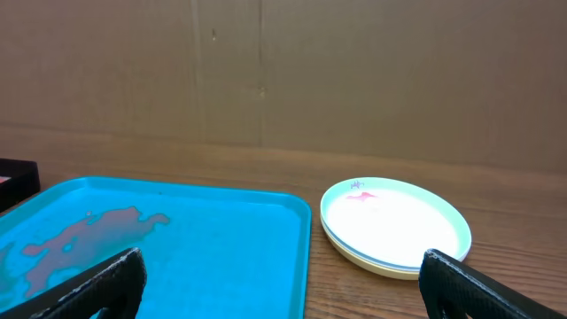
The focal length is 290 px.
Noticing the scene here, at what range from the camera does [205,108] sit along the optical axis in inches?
25.03

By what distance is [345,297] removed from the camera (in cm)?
29.6

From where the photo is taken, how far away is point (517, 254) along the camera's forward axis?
1.147ft

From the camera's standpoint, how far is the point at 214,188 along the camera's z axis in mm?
458

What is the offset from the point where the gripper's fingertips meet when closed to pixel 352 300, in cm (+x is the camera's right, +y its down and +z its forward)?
(7.3, 11.0, 19.7)

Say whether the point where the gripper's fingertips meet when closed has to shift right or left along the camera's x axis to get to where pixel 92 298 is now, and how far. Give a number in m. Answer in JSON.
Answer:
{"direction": "left", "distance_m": 0.046}

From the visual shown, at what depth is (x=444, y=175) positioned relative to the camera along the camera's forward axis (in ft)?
1.737

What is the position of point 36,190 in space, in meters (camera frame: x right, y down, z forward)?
(-0.393, 0.052, 0.458)

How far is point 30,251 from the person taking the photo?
1.132ft

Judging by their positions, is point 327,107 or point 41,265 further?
point 327,107

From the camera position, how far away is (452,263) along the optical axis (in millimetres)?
79

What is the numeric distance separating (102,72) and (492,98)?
0.806m

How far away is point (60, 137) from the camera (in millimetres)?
689

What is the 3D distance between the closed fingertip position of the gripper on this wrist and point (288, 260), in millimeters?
256

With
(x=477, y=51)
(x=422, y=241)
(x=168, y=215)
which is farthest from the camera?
(x=477, y=51)

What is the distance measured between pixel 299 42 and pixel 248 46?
10.0 cm

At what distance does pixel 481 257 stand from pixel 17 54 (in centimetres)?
99.5

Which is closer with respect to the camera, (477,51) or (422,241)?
(422,241)

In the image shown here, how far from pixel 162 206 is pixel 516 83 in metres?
0.629

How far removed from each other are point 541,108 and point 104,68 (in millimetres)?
882

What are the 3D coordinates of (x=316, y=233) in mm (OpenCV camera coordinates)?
(48, 100, 385)

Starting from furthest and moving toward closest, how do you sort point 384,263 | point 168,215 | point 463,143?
point 463,143
point 168,215
point 384,263

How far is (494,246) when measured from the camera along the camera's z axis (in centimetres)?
36.2

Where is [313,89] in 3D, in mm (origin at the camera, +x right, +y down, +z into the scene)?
(64, -138, 574)

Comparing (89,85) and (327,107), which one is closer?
(327,107)

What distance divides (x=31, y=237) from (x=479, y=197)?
65.4 cm

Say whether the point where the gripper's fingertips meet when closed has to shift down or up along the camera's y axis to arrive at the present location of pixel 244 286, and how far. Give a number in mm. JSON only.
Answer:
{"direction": "down", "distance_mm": 100}
